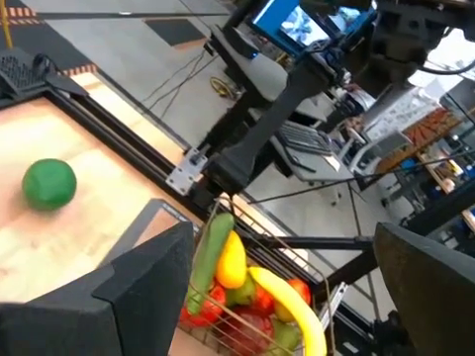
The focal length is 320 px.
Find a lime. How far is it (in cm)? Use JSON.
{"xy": [49, 182], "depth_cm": 43.7}
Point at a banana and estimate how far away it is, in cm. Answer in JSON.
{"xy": [274, 285], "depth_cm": 51.6}
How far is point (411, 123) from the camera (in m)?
4.842
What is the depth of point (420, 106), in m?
4.799
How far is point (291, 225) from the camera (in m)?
2.842
